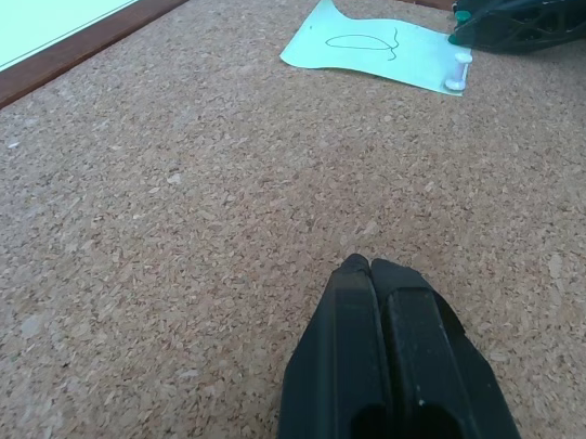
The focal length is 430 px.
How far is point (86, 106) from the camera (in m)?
0.150
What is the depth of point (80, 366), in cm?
9.0
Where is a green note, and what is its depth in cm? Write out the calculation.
Position in the image: (402, 51)
Edge pixels: (300, 28), (455, 57)
Apparent size = √((455 − 300)² + (57 − 28)²) = 158 px
Physical size ≈ 7.0 cm
Distance from the camera = focal length × physical size ÷ apparent size = 430 × 7.0 ÷ 158 = 19.1 cm
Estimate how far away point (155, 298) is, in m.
0.101
